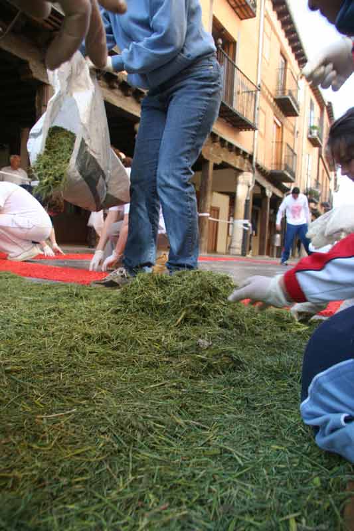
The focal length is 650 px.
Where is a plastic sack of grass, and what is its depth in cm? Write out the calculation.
Position in the image: (76, 143)
Edges: (63, 65), (88, 210)
Span in the image = √((88 - 63)² + (210 - 65)²) = 147 px
True span ≈ 73.7 cm
Depth = focal length × true span / span in the image = 650 × 73.7 / 147 = 325.9 cm
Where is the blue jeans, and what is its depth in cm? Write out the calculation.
Position in the image: (171, 165)
Edges: (147, 269), (193, 64)
Span in the image = √((193 - 147)² + (269 - 64)²) = 210 px
True span ≈ 99.4 cm
Depth = focal length × true span / span in the image = 650 × 99.4 / 210 = 307.7 cm
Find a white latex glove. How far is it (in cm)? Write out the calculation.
Position in the image: (262, 291)
Edges: (234, 290), (283, 292)
Span in the image = √((283 - 234)² + (292 - 290)²) = 49 px
True span ≈ 14.9 cm
Depth = focal length × true span / span in the image = 650 × 14.9 / 49 = 197.7 cm
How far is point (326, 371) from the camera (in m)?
1.834
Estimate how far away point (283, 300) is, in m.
1.897
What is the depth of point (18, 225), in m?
4.707
